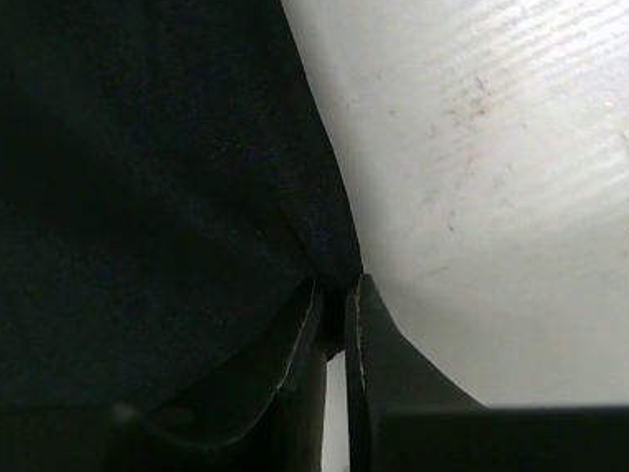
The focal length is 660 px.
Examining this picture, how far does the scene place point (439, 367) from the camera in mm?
160

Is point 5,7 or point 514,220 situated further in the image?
point 5,7

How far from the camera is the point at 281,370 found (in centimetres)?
9.3

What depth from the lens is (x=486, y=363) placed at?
15.5 cm

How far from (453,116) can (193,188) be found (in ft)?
0.23

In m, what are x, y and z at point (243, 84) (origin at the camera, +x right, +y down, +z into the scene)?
(-0.018, -0.038, 0.166)

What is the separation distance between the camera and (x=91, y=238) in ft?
0.64

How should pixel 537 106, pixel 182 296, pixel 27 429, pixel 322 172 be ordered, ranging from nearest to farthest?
pixel 27 429, pixel 537 106, pixel 322 172, pixel 182 296

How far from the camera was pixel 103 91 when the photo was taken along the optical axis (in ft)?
0.60

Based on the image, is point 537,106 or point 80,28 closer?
point 537,106

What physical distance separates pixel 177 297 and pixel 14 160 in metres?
0.07

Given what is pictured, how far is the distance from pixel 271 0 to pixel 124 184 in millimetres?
65

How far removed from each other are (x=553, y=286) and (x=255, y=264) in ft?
0.25

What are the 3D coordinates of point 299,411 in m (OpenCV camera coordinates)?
(-0.002, 0.020, 0.077)

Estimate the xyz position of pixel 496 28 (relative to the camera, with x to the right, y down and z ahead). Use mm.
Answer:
(41, -47, 143)

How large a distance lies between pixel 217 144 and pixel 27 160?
66 millimetres

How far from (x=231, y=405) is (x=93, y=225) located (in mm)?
127

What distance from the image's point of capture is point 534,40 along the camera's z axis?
5.51 inches

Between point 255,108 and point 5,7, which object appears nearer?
point 255,108

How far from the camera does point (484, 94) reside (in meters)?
0.15

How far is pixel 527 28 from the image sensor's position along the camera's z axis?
140 millimetres

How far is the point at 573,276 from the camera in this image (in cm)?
14.4

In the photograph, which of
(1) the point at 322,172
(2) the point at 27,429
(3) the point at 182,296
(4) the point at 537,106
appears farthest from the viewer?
(3) the point at 182,296
